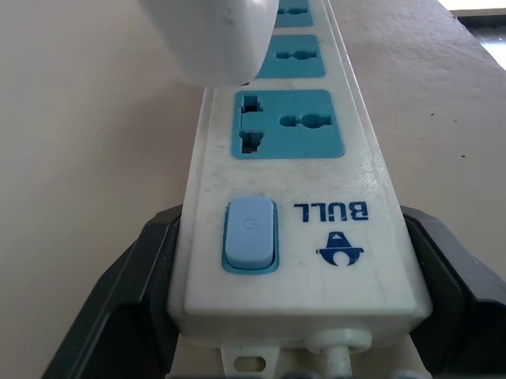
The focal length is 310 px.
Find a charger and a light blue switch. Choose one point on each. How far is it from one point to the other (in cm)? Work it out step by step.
Charger: pixel (212, 38), depth ≈ 7.0 cm
Light blue switch: pixel (251, 234), depth ≈ 7.0 cm
Difference across the image ≈ 4.5 cm
Depth difference = 7.0 - 7.0 = 0.0 cm
Distance = √(difference across the image² + depth difference²) = √(4.5² + 0.0²) = 4.5 cm
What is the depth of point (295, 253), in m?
0.070
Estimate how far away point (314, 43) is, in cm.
12.7
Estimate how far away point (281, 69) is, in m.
0.116
